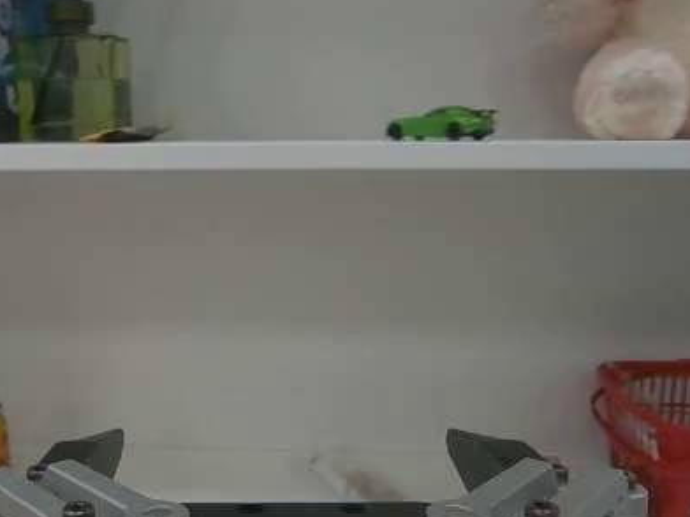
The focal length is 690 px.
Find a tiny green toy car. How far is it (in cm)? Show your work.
Position in the image: (449, 123)
Endpoints: (391, 123), (495, 123)
Apparent size = 495 − 391 = 104 px
Physical size ≈ 7.5 cm
Distance from the camera = focal length × physical size ÷ apparent size = 690 × 7.5 ÷ 104 = 49.8 cm
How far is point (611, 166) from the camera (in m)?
0.46
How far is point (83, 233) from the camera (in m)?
0.74
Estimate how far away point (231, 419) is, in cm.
77.7
